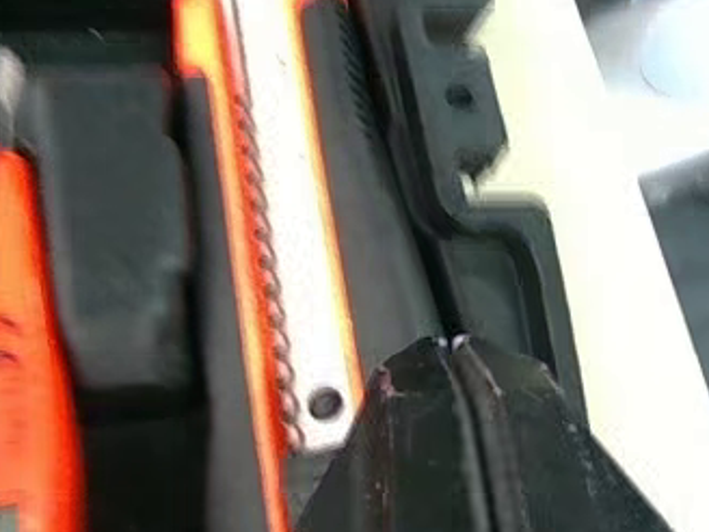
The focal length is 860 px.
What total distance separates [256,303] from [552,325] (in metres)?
0.043

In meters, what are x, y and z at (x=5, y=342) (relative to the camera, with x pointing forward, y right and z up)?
(0.113, -0.046, -0.010)

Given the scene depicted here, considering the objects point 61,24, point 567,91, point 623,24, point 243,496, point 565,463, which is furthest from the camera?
point 623,24

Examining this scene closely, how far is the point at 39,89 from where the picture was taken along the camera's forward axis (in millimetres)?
130

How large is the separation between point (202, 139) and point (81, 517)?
0.058m

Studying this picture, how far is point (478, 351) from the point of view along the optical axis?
0.307 feet

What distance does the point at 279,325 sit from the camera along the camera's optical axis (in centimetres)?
12.2

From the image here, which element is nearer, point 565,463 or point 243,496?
point 565,463

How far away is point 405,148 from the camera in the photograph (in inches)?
5.40

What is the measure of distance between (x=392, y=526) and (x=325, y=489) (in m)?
0.012

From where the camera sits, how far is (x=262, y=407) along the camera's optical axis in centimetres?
11.6

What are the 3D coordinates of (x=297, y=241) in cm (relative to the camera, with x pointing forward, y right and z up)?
(12.6, -0.8, 0.3)

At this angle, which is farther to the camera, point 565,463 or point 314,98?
point 314,98

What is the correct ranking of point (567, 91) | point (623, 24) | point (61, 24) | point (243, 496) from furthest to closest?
point (623, 24)
point (567, 91)
point (61, 24)
point (243, 496)

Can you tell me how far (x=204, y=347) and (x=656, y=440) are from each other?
82mm

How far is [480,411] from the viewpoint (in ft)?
0.248

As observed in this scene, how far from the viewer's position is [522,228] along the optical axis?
0.424 feet

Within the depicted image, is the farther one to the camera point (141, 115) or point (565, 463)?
point (141, 115)

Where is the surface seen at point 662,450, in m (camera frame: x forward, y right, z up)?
(0.149, 0.055, -0.033)

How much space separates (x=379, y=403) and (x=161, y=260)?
52 millimetres

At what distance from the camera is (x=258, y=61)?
138 millimetres

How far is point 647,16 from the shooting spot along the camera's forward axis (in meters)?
0.353
